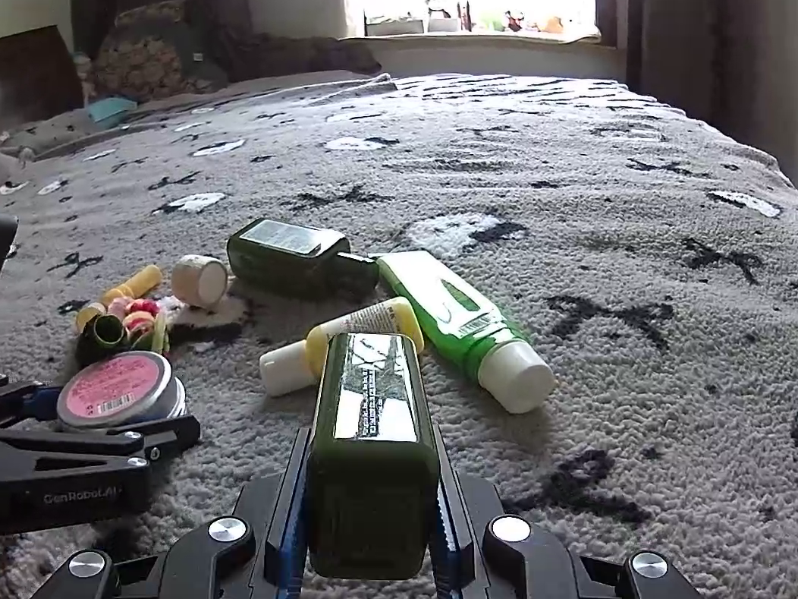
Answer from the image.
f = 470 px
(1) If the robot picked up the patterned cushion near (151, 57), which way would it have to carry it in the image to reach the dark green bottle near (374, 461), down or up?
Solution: down
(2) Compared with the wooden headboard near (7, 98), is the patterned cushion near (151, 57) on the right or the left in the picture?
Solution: right
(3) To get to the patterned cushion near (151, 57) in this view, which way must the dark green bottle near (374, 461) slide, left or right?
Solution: left
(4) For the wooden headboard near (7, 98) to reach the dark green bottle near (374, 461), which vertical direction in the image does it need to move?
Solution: down
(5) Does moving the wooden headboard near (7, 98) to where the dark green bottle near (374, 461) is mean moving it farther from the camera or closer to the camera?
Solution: closer
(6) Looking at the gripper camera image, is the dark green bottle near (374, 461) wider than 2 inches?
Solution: no
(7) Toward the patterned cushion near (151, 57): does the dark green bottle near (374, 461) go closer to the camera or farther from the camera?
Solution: farther
